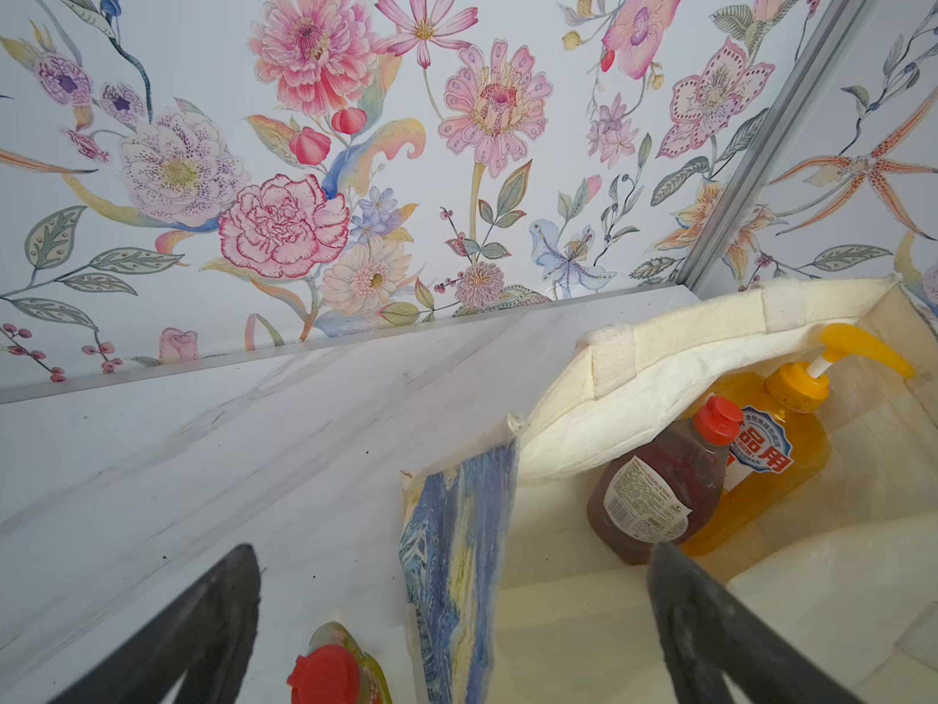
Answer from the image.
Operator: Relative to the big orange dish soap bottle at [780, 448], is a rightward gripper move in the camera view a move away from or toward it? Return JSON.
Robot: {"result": "toward"}
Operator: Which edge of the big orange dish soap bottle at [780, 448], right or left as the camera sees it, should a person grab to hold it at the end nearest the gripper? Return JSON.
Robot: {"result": "left"}
